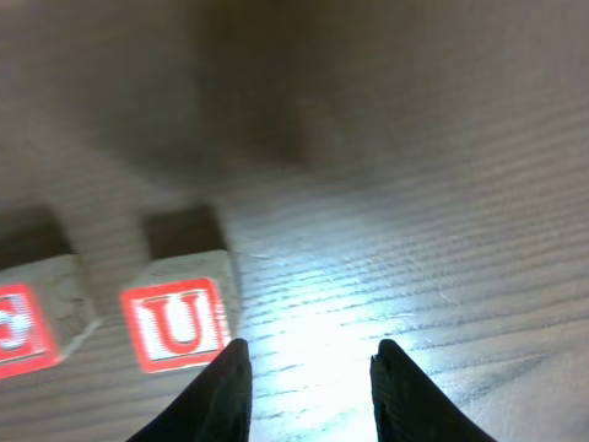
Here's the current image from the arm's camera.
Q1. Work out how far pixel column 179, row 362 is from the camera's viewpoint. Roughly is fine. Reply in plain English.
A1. From the viewpoint of this photo, pixel column 179, row 362 is 13 cm away.

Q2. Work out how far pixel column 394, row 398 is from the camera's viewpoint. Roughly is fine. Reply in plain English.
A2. From the viewpoint of this photo, pixel column 394, row 398 is 7 cm away.

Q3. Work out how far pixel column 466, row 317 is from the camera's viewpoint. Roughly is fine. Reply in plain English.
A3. From the viewpoint of this photo, pixel column 466, row 317 is 16 cm away.

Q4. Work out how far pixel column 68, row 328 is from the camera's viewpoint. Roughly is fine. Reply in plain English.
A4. From the viewpoint of this photo, pixel column 68, row 328 is 14 cm away.

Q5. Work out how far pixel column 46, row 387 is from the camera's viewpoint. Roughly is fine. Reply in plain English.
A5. From the viewpoint of this photo, pixel column 46, row 387 is 17 cm away.

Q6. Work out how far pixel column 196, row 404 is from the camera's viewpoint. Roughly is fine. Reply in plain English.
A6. From the viewpoint of this photo, pixel column 196, row 404 is 6 cm away.

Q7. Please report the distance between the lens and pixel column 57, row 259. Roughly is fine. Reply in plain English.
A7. Pixel column 57, row 259 lies at roughly 15 cm from the camera.

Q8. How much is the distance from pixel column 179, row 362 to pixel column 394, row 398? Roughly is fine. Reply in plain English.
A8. Between pixel column 179, row 362 and pixel column 394, row 398, the distance is 8 cm.

